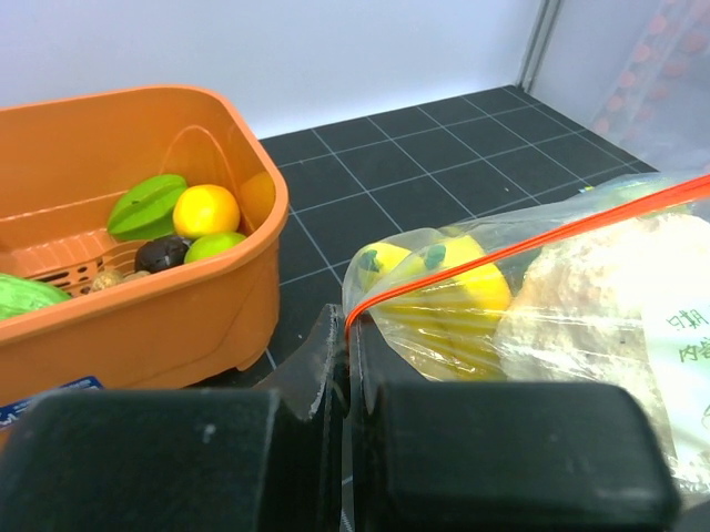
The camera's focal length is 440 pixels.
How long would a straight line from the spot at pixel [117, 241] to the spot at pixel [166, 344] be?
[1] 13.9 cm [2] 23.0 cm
2
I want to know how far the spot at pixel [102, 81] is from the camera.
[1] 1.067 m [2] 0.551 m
2
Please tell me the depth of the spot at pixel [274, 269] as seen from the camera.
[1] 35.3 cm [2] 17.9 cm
1
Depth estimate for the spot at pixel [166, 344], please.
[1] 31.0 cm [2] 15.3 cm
1
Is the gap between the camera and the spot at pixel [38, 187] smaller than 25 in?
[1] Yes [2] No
1
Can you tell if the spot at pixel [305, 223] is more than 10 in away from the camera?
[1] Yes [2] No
1
